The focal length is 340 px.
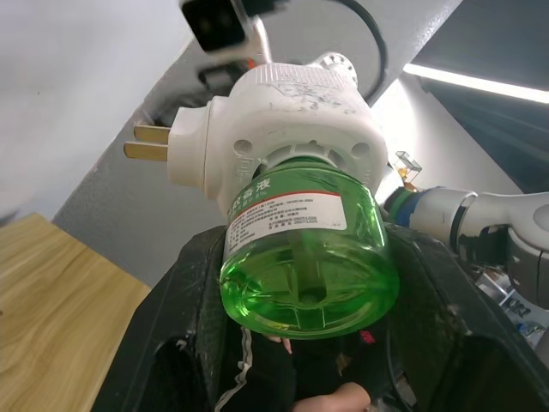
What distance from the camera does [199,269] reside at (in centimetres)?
7.1

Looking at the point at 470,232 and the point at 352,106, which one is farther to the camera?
the point at 470,232

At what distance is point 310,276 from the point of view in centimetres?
7.4

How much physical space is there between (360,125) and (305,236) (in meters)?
0.04

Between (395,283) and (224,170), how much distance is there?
60mm

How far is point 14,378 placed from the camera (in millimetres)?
286

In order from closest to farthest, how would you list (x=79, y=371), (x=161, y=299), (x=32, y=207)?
(x=161, y=299)
(x=79, y=371)
(x=32, y=207)

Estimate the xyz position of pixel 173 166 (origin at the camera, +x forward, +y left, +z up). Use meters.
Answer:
(0.118, 0.034, 0.012)

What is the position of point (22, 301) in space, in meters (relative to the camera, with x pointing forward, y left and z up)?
(0.347, 0.255, -0.101)

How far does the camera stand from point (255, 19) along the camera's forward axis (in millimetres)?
220

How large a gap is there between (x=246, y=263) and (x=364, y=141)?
0.174 feet

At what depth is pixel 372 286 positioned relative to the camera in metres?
0.08

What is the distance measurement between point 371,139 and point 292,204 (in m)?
0.04

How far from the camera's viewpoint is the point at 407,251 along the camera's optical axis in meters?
0.07

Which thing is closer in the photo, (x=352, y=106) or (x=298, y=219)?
(x=298, y=219)

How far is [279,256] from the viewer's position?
7.1 centimetres

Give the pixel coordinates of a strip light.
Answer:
(480, 81)

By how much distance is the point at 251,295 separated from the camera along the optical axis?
0.08 metres
